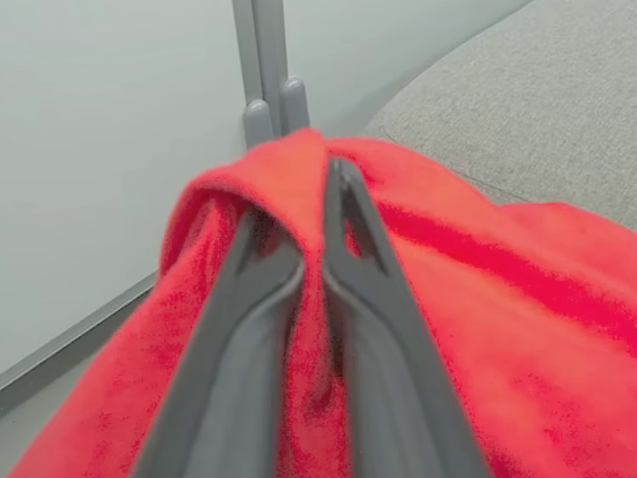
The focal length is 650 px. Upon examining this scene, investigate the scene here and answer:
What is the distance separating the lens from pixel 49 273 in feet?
2.272

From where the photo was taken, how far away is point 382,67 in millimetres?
984

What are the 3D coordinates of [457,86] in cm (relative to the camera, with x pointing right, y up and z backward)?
(13.1, 14.3, -58.9)

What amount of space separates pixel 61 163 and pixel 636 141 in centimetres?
52.7

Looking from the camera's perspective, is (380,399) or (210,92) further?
(210,92)

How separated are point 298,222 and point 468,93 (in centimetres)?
52.2

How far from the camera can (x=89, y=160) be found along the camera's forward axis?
66.3 centimetres

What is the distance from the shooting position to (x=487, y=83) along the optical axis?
581mm

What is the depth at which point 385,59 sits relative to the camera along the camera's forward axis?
3.215 feet

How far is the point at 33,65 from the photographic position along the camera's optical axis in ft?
1.865

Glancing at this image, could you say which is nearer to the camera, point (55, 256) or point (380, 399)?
point (380, 399)

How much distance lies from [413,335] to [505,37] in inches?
25.31

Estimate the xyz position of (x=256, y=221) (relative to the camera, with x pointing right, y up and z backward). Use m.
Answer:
(-0.009, 0.003, -0.097)

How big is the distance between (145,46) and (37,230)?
222mm

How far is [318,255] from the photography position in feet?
0.295

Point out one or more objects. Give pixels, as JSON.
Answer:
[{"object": "red cloth", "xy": [566, 402]}]

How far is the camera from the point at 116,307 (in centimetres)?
78.7
